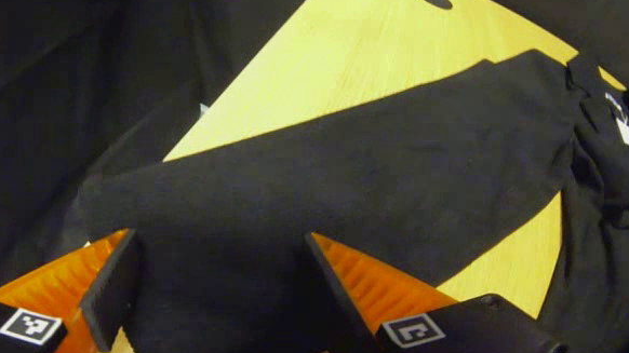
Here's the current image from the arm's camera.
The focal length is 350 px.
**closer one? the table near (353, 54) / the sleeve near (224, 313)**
sleeve

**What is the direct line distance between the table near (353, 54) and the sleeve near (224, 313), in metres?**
0.238

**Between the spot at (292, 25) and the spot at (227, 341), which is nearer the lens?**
spot at (227, 341)

